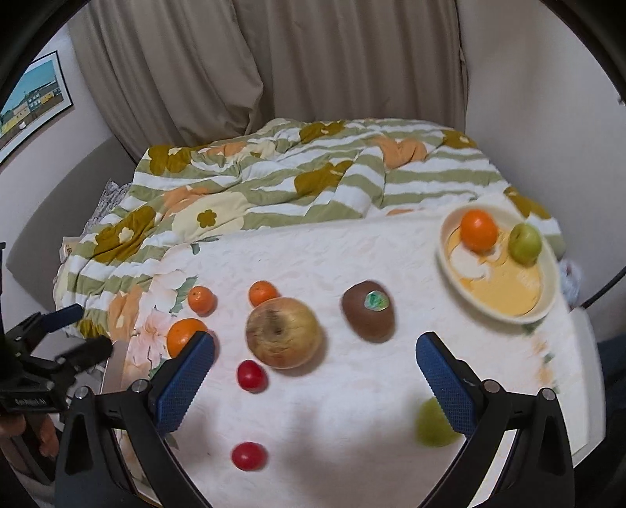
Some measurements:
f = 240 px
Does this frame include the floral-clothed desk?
Yes
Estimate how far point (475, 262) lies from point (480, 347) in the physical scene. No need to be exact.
5 inches
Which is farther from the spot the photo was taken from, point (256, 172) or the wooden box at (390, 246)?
Wooden box not visible
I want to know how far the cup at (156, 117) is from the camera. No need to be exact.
No cup in view
